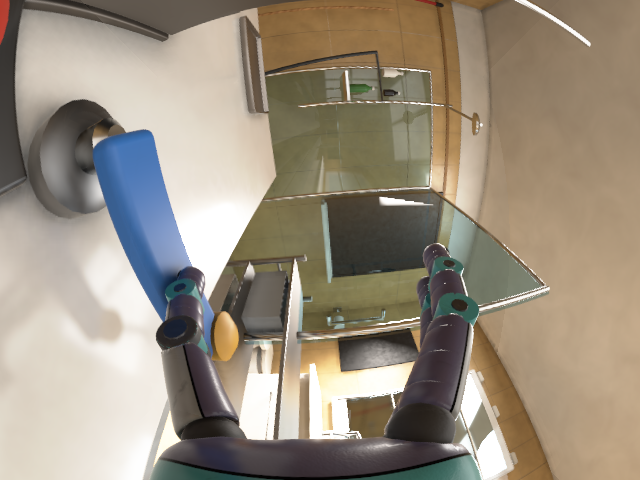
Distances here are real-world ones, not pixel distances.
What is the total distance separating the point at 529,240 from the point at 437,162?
108.5 cm

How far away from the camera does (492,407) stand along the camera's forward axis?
4.399 ft

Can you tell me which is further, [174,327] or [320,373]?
[320,373]

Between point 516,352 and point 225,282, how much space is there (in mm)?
2451

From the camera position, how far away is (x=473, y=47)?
4.544 feet

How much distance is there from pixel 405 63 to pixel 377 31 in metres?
0.359

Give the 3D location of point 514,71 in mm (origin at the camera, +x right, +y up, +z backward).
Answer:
(1600, 1386, -1172)

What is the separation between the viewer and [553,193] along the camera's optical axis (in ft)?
3.752

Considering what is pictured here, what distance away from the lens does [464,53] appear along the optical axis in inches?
56.29

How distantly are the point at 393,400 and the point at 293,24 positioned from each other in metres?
3.145

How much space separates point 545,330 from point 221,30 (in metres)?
2.434

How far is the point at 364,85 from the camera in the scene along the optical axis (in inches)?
57.22

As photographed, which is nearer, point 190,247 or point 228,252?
point 190,247

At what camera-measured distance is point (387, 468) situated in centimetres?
2.5

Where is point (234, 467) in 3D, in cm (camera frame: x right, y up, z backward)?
(-1.4, -3.8, -2.6)

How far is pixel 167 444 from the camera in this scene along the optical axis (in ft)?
2.764

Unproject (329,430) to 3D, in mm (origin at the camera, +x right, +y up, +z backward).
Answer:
(77, -1541, -1530)

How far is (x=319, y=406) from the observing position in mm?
1546

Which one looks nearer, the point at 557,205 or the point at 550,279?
the point at 557,205

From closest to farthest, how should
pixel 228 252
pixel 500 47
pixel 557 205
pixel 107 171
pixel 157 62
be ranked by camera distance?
pixel 107 171, pixel 157 62, pixel 228 252, pixel 557 205, pixel 500 47

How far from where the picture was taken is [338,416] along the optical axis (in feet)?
5.199

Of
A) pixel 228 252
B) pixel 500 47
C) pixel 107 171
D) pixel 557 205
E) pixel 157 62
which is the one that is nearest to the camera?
pixel 107 171

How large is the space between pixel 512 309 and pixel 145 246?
2540 mm
